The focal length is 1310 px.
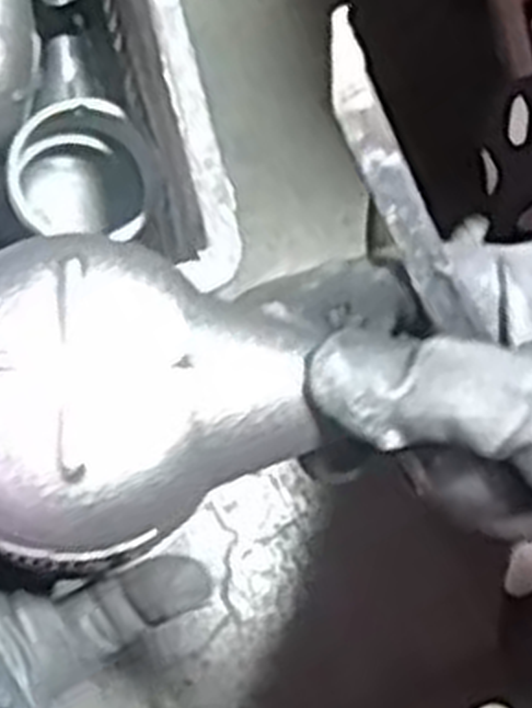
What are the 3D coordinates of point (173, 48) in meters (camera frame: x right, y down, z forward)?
(-0.045, -0.149, 0.628)

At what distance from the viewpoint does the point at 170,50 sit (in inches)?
24.75

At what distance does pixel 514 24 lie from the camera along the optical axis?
801 millimetres

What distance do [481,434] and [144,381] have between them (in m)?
0.084

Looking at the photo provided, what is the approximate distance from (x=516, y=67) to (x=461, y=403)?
0.520 m

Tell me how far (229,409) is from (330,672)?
21.28 inches

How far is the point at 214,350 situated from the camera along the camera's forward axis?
1.089 ft

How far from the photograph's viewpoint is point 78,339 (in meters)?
0.319

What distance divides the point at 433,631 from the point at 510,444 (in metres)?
0.523

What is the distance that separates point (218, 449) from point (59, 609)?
9.1cm

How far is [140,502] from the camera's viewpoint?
1.066ft

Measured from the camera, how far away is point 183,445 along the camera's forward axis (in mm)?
329

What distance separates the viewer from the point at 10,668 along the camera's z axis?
35.6cm

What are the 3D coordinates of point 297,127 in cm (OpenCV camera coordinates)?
(2.3, -16.2, 93.4)

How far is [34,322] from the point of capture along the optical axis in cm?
32.2

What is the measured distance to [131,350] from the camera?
323 millimetres

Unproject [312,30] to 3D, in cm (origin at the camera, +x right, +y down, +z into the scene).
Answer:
(3.4, -23.7, 94.7)
